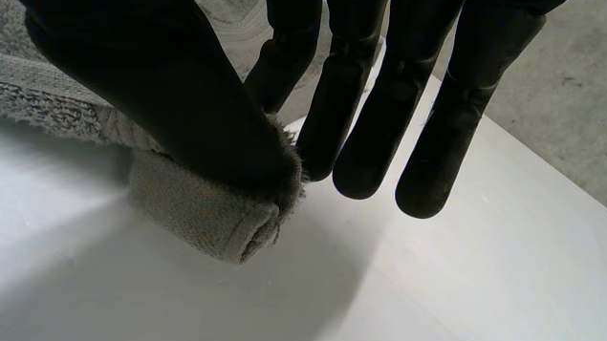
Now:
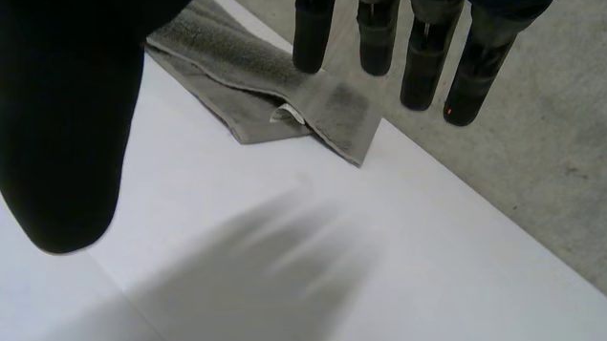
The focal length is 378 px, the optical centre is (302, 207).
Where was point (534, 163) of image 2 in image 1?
[532, 75]
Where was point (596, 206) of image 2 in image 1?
[588, 113]
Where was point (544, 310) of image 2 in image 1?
[546, 198]
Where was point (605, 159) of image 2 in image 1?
[600, 65]
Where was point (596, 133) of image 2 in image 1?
[592, 40]
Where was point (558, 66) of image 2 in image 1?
out of view
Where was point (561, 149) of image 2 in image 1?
[558, 59]
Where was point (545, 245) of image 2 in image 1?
[540, 155]
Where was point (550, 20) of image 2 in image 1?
out of view
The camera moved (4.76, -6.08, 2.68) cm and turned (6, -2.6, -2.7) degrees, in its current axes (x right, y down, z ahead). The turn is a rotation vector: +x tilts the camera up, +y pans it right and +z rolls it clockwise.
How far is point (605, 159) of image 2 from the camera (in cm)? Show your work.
Same point in image 1: (600, 65)
Lens distortion: small
Without the rotation = (600, 65) rotated by (-6, 2.6, 2.7) degrees = (624, 119)
Disparity in y = 119 − 159 = -40 px
Pixels from centre = 119 − 207 = -88 px
Depth = (focal length × move down − pixels from centre × move ahead) ÷ disparity = (378 × (-6.08) − (-88) × 2.68) ÷ (-40) = (-2298.24 − (-235.84)) ÷ (-40) = -2062.4 ÷ (-40) = 51.6 cm
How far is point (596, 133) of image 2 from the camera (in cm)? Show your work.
Same point in image 1: (592, 40)
Lens distortion: small
Without the rotation = (592, 40) rotated by (-6, 2.6, 2.7) degrees = (615, 94)
Disparity in y = 94 − 133 = -39 px
Pixels from centre = 94 − 207 = -113 px
Depth = (focal length × move down − pixels from centre × move ahead) ÷ disparity = (378 × (-6.08) − (-113) × 2.68) ÷ (-39) = (-2298.24 − (-302.84)) ÷ (-39) = -1995.4 ÷ (-39) = 51.2 cm
